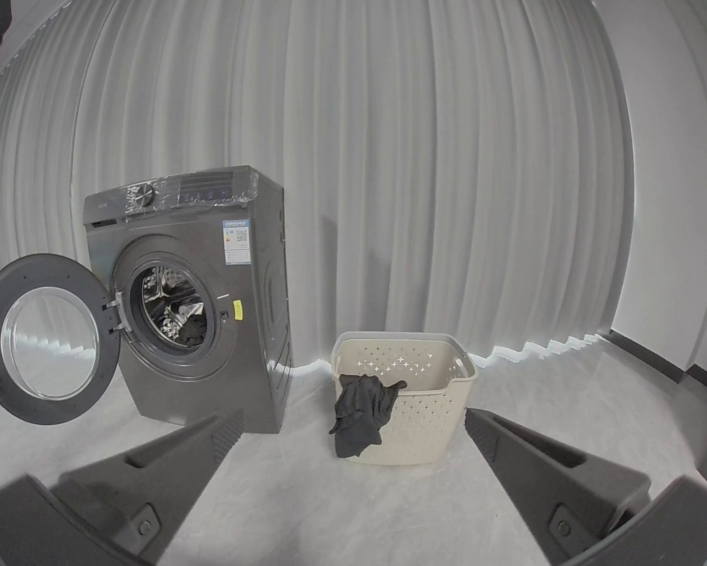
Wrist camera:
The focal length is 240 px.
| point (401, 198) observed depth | 94.5 cm |
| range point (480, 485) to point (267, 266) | 94.0 cm |
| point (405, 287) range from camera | 106.3 cm |
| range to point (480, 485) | 52.0 cm |
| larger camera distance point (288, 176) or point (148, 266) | point (288, 176) |
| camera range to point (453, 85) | 81.5 cm |
